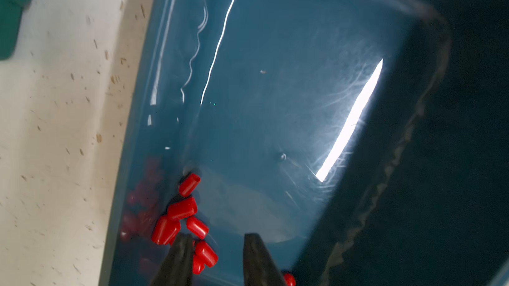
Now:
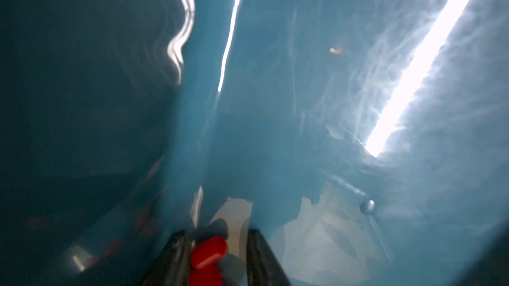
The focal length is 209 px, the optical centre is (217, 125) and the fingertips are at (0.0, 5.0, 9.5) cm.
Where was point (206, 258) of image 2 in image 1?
[187, 186]
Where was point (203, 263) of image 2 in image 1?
[185, 191]
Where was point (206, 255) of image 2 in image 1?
[187, 184]
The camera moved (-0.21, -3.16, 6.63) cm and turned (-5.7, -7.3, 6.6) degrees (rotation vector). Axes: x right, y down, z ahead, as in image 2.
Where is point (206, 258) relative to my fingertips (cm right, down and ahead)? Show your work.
Same point in image 1: (187, 186)
Lens distortion: small
Without the rotation = (187, 186) rotated by (5.7, 7.3, -6.6) degrees = (220, 165)
Disparity in y = 165 - 258 = -93 px
Pixels from centre = 165 - 125 = 40 px
Depth = (focal length · move down - pixels from centre · move ahead) / disparity = (209 · (-3.16) - 40 · 6.63) / (-93) = (-660.44 - 265.2) / (-93) = -925.64 / (-93) = 10.0 cm
Right of the camera ≈ -0.5 cm
Down from the camera ≈ 5.9 cm
Offset = (right, down, depth) - fingertips = (-0.5, 5.9, 10.0) - (0.0, 5.0, 9.5) = (-0.5, 0.9, 0.5) cm
Would closing now pinch that exact spot? yes
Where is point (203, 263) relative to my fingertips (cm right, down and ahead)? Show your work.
Same point in image 1: (185, 191)
Lens distortion: small
Without the rotation = (185, 191) rotated by (5.7, 7.3, -6.6) degrees = (219, 170)
Disparity in y = 170 - 263 = -93 px
Pixels from centre = 170 - 125 = 45 px
Depth = (focal length · move down - pixels from centre · move ahead) / disparity = (209 · (-3.16) - 45 · 6.63) / (-93) = (-660.44 - 298.35) / (-93) = -958.79 / (-93) = 10.3 cm
Right of the camera ≈ -0.7 cm
Down from the camera ≈ 6.4 cm
Offset = (right, down, depth) - fingertips = (-0.7, 6.4, 10.3) - (0.0, 5.0, 9.5) = (-0.7, 1.4, 0.8) cm
Would closing now pinch that exact spot? maybe
